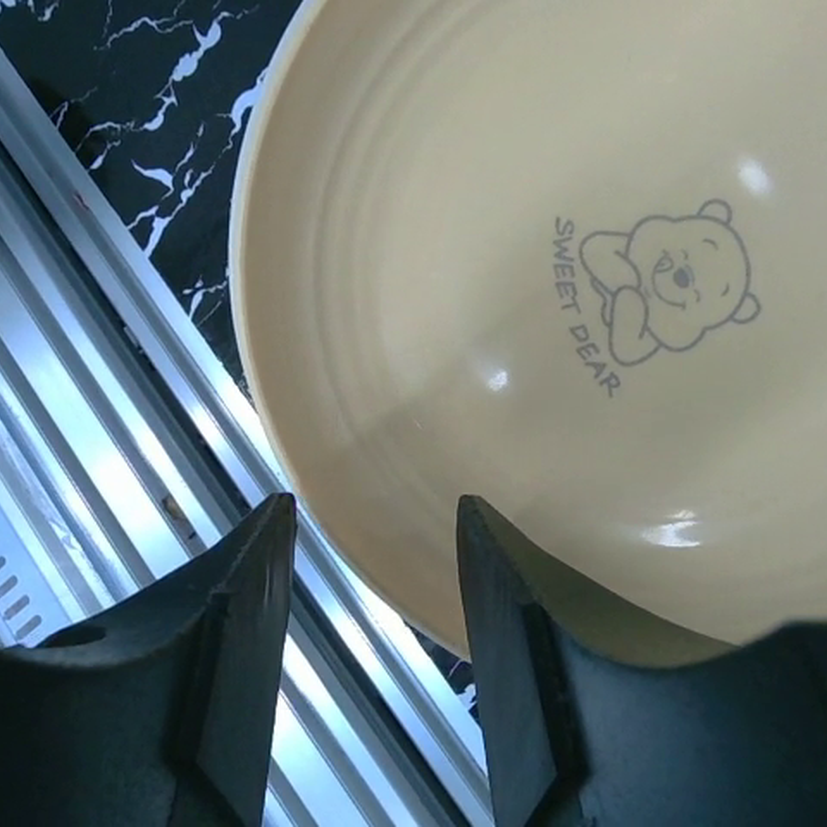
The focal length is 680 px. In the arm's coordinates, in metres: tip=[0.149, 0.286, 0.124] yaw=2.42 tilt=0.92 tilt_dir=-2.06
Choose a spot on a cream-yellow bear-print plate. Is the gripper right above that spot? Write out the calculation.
Cream-yellow bear-print plate: at (548, 155)
Where the gripper would land: (406, 497)
Gap right in the image ≈ 0.037 m
Gap up in the image ≈ 0.087 m
Image right, in the arm's axes = (cos(yaw), sin(yaw)) = (cos(2.42), sin(2.42)) = (-0.751, 0.661)
Image up, in the arm's axes = (-sin(yaw), cos(yaw)) = (-0.661, -0.751)
Move = gap right × image right + gap up × image up = 0.037 × (-0.751, 0.661) + 0.087 × (-0.661, -0.751) = (-0.085, -0.041) m
New position = tip + move = (0.149, 0.286) + (-0.085, -0.041) = (0.064, 0.245) m
Length of the move = √((-0.085)² + (-0.041)²) = 0.094 m
Lined up (within 0.02 m)? 0.094 ≥ 0.02, so no
